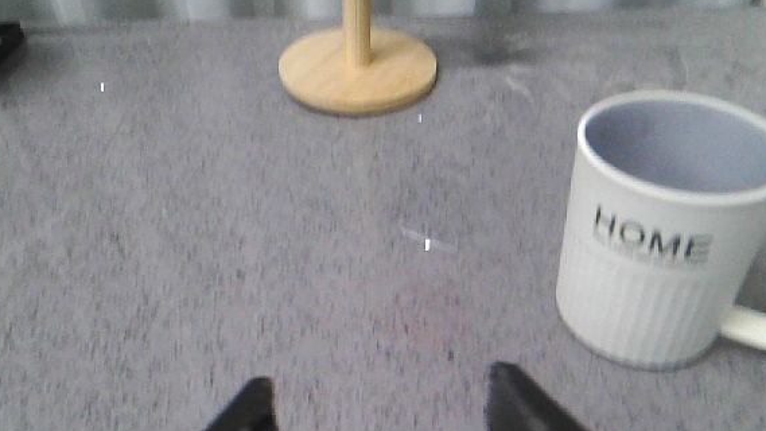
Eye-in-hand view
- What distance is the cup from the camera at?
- Roughly 25.7 cm from the viewpoint.
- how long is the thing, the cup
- 12.5 cm or so.
